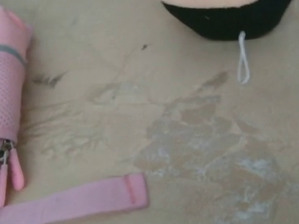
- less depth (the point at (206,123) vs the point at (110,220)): The point at (110,220).
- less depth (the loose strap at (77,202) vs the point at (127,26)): The loose strap at (77,202).
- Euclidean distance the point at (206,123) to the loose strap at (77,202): 11.3 cm.
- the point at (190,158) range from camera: 23.5 cm.
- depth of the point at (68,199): 23.2 cm.
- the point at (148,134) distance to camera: 25.6 cm.
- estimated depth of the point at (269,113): 24.7 cm.
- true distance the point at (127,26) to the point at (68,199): 19.8 cm.
